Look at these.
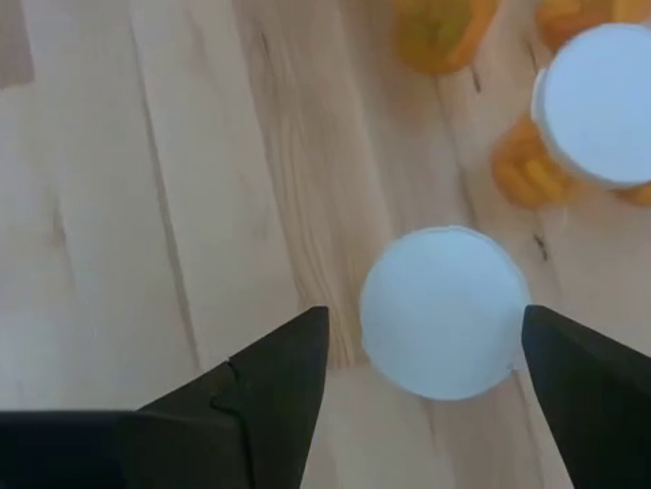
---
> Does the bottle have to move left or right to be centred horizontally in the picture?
left
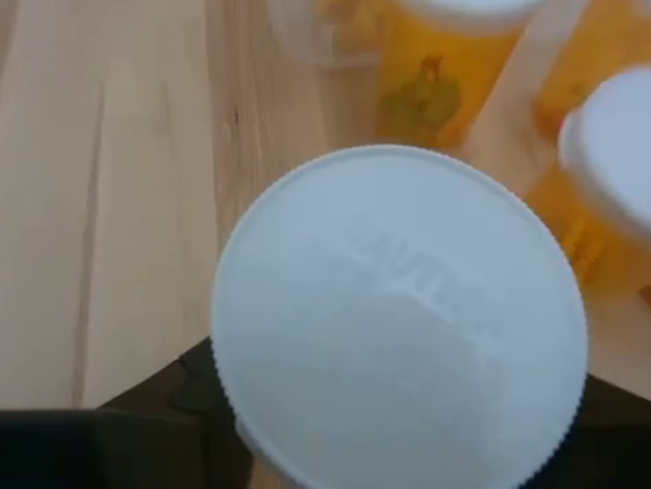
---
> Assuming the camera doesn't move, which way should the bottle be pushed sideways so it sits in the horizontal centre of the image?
left
